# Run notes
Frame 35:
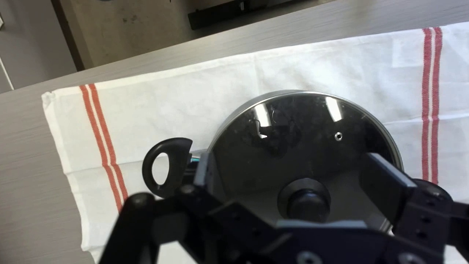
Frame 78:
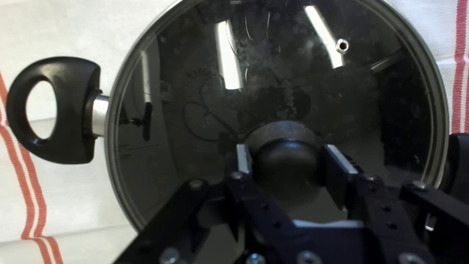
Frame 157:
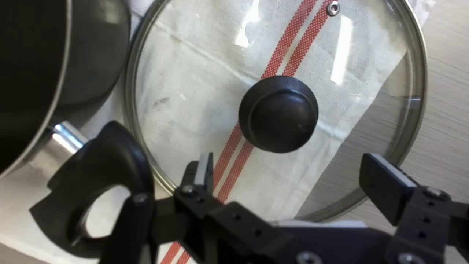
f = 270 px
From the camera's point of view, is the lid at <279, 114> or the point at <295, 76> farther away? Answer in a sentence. That would be the point at <295, 76>.
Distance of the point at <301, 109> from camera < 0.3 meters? Yes.
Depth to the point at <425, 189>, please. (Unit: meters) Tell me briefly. 0.117 meters from the camera.
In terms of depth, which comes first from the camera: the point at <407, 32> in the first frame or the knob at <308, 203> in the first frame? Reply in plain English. The knob at <308, 203> in the first frame, by the look of it.
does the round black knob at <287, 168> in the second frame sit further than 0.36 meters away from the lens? No.
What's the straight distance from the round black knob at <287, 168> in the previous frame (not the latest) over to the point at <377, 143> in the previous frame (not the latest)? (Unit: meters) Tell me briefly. 0.091 meters or so.
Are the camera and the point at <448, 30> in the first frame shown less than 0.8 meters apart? Yes.
